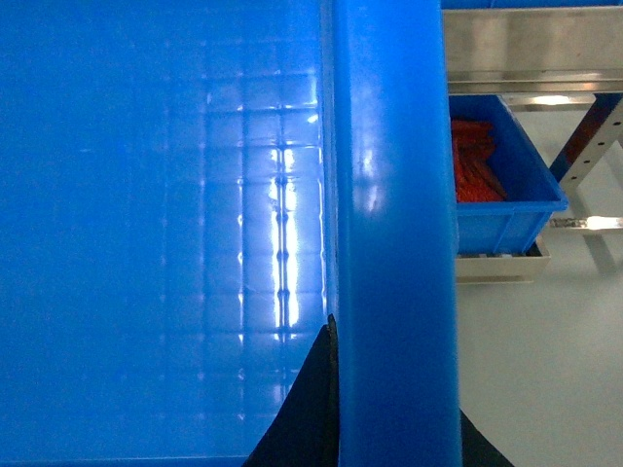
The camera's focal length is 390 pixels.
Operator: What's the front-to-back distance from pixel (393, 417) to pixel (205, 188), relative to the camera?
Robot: 6.2 inches
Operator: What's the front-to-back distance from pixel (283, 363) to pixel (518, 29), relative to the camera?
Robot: 8.4 inches
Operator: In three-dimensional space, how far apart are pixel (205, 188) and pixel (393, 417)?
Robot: 7.2 inches
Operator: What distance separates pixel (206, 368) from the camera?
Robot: 8.2 inches
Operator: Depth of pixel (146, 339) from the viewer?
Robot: 8.3 inches
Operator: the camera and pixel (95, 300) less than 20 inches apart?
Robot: yes
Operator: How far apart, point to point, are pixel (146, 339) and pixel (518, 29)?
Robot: 18.7 inches
